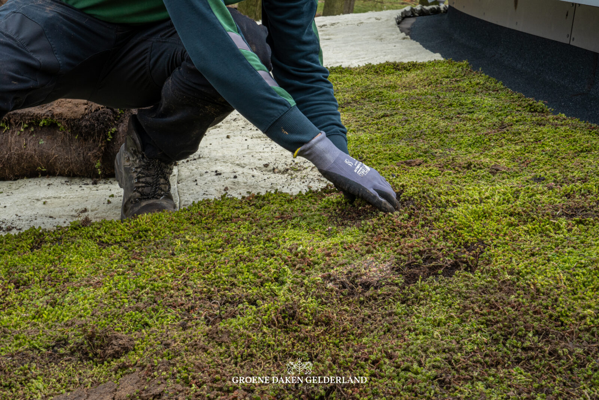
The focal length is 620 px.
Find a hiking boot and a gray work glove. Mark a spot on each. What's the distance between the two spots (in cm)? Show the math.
Hiking boot: pixel (142, 179), depth ≈ 126.3 cm
Gray work glove: pixel (349, 174), depth ≈ 106.5 cm
Gap across the image ≈ 40.2 cm
Depth gap = 126.3 - 106.5 = 19.8 cm
Straight-line distance = √(gap across the image² + depth gap²) = √(40.2² + 19.8²) = 44.8 cm
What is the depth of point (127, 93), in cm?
122.6
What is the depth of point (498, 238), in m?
1.011
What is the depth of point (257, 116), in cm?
98.3
